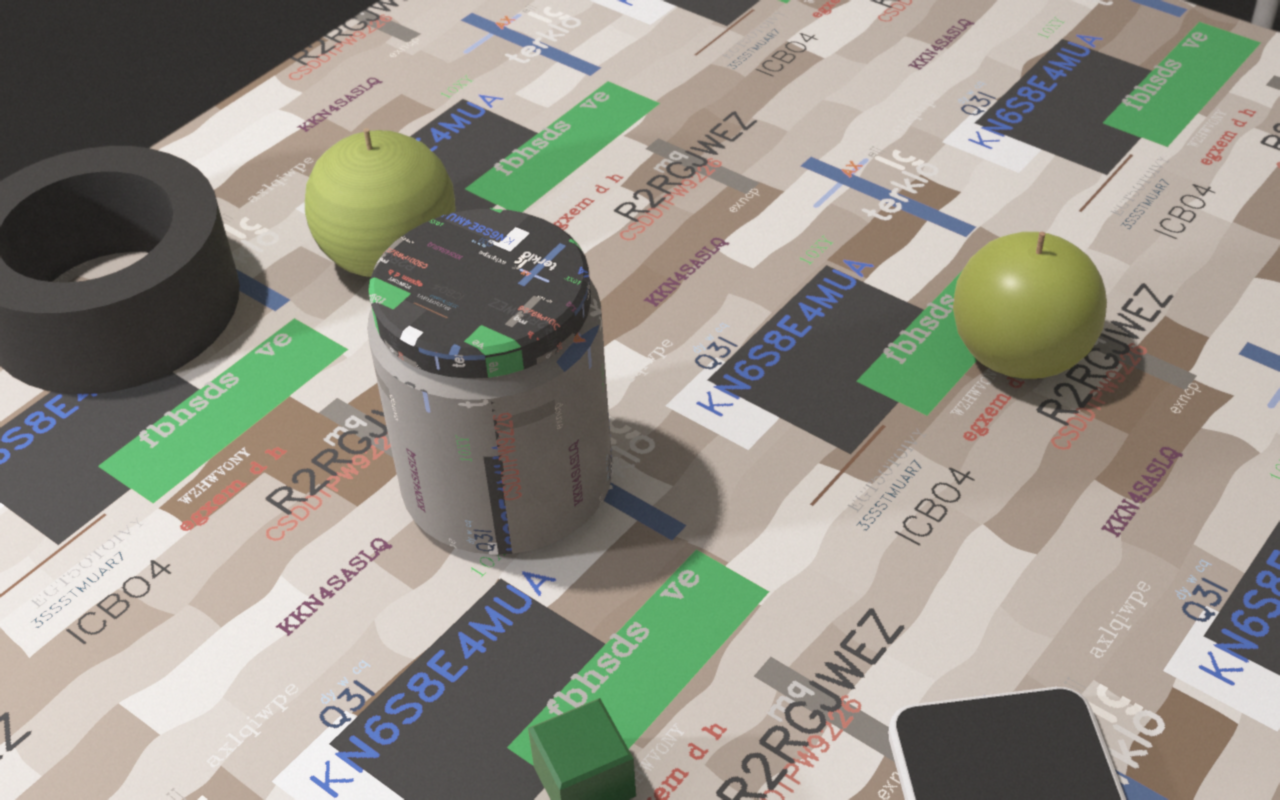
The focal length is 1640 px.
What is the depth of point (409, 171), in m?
0.72
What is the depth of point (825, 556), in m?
0.64
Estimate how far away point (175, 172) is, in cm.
74.3
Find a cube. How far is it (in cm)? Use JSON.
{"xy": [583, 756], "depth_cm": 54.6}
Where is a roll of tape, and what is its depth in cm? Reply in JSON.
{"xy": [128, 304], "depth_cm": 68.6}
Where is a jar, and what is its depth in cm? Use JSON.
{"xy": [492, 379], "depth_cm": 57.4}
